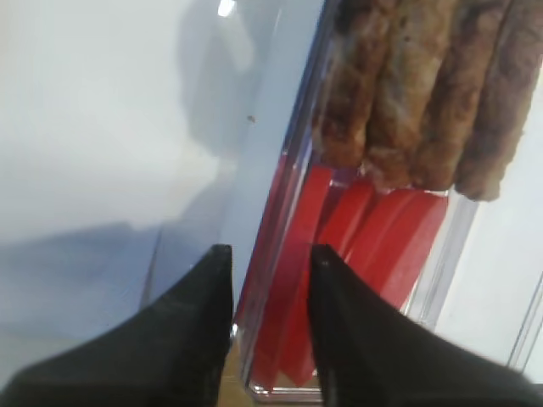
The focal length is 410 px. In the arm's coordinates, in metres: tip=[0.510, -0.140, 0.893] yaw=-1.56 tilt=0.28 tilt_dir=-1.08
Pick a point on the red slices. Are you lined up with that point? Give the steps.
Red slices: pixel (372, 234)
Spot straight below the gripper: (268, 268)
Gap right in the picture ≈ 0.040 m
Gap up in the picture ≈ 0.005 m
Picture right, in the arm's axes = (cos(yaw), sin(yaw)) = (cos(-1.56), sin(-1.56)) = (0.011, -1.000)
Picture up, in the arm's axes = (-sin(yaw), cos(yaw)) = (1.000, 0.011)
Move = gap right * picture right + gap up * picture up = 0.040 * (0.011, -1.000) + 0.005 * (1.000, 0.011) = (0.005, -0.040) m
Target = tip + move = (0.510, -0.140) + (0.005, -0.040) = (0.515, -0.180) m
Length of the move = sqrt(0.005^2 + (-0.040)^2) = 0.040 m
Lined up (within 0.02 m)? 0.040 >= 0.02, so no
